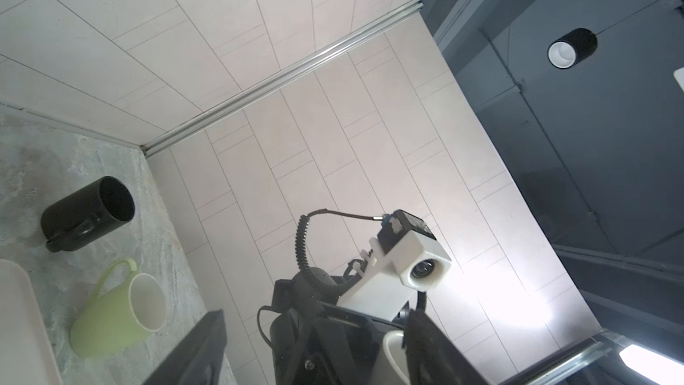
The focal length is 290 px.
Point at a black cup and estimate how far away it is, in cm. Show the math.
Pixel: (90, 212)
Endpoints: (73, 192), (97, 237)
Apparent size = sqrt((97 - 73)**2 + (237 - 192)**2) = 51 px
Physical size ~ 7.6 cm
Distance from the camera = focal length * physical size / apparent size = 290 * 7.6 / 51 = 43.2 cm
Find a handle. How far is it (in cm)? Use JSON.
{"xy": [125, 260], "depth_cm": 46.0}
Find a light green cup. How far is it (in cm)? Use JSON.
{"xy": [119, 317], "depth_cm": 40.4}
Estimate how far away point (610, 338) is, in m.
0.755
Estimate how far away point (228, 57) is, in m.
0.720
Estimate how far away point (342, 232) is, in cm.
88.4
